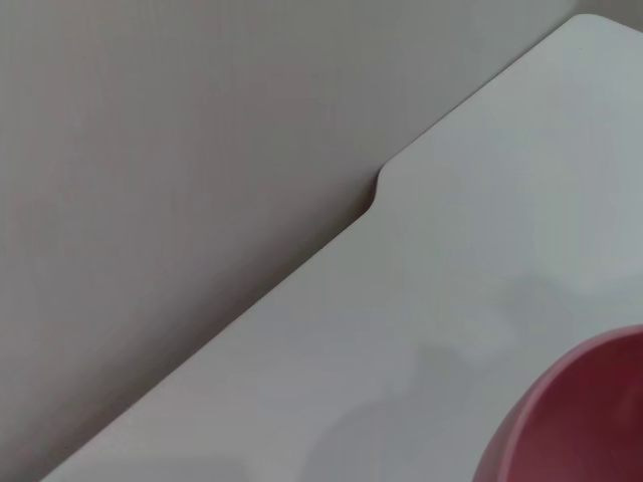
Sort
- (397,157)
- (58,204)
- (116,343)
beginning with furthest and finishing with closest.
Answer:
1. (397,157)
2. (116,343)
3. (58,204)

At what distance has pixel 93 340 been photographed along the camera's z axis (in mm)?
345

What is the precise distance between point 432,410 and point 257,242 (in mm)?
159

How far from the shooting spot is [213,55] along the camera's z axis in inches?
11.75

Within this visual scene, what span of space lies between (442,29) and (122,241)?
294 millimetres

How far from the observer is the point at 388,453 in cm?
34.9

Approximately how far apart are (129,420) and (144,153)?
0.163 metres

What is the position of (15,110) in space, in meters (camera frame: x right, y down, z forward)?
(-0.114, -0.051, 0.235)

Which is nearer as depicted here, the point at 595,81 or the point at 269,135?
the point at 269,135

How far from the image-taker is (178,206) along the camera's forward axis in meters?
0.338

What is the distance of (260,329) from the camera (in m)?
0.403

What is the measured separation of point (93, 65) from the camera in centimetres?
25.1

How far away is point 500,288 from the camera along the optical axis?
42.9 cm

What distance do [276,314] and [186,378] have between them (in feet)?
0.235

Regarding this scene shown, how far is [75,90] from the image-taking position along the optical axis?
0.250 metres

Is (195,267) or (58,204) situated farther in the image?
(195,267)

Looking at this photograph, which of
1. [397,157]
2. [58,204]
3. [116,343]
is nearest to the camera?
[58,204]

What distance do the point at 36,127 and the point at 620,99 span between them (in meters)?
0.529

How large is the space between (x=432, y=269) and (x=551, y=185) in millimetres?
141

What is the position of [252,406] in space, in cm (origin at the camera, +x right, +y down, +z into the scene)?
(-3.7, 9.7, 36.6)

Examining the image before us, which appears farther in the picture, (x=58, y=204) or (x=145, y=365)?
(x=145, y=365)

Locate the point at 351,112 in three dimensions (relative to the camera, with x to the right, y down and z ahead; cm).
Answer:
(2.5, -9.1, 42.7)

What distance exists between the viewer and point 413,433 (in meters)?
0.357
